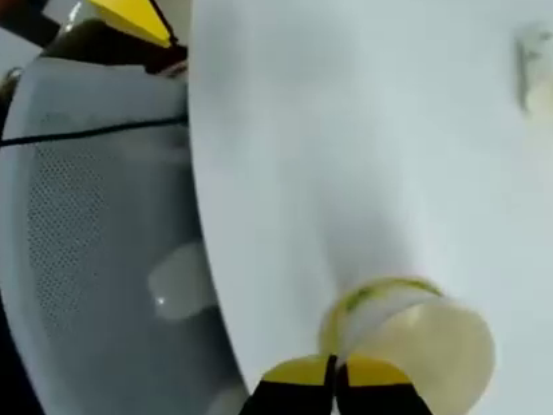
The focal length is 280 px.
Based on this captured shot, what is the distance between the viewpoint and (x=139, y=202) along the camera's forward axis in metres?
0.227

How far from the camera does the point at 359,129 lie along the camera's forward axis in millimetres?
208

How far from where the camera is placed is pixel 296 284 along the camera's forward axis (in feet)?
0.700

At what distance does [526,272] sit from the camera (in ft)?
0.525

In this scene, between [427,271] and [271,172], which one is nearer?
[427,271]

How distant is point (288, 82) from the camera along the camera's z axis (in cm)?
22.7

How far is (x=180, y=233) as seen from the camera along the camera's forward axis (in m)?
0.257

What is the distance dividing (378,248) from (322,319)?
2.76 inches

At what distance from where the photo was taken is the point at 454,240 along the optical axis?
0.182 meters

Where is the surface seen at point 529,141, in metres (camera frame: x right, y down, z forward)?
(0.209, -0.063, 0.165)

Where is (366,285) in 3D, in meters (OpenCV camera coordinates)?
(0.066, 0.059, 0.198)

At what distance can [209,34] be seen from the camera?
257 mm

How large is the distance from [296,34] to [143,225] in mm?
216

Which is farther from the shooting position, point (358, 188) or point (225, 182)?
point (225, 182)

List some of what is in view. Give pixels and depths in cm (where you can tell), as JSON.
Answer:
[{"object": "white table", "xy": [399, 118], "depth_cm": 19.9}, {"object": "top cup", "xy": [419, 352]}]

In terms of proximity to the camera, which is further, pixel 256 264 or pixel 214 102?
pixel 214 102

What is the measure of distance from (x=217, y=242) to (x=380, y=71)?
197 mm

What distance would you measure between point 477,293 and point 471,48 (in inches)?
8.62
